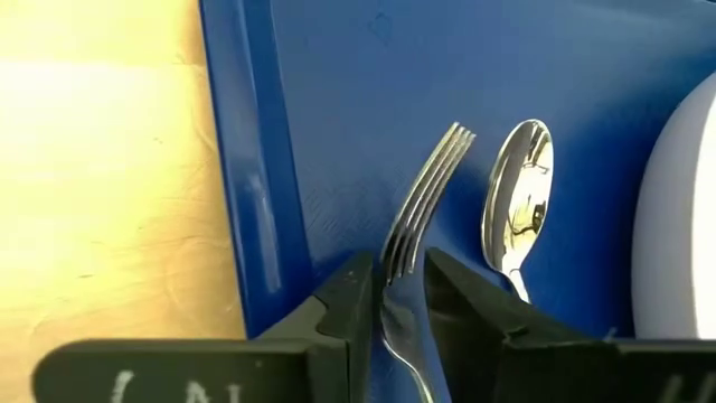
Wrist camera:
What's the depth of the fork in this frame?
Around 113 millimetres

In the actual world, the spoon at x=520, y=175 is how far from the fork at x=401, y=336?
Around 66 millimetres

For this image, determine the depth of the spoon.
Around 121 millimetres

How long is the spoon please?
Around 53 millimetres

